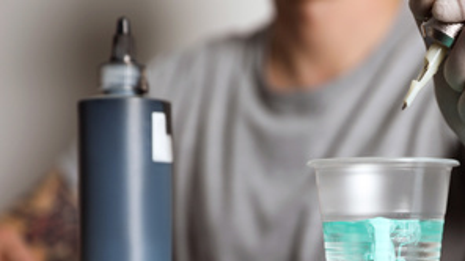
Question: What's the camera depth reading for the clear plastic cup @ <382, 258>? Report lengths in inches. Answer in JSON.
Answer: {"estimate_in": 22.3}

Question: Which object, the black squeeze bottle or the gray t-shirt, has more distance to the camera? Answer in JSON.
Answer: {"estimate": "gray t-shirt"}

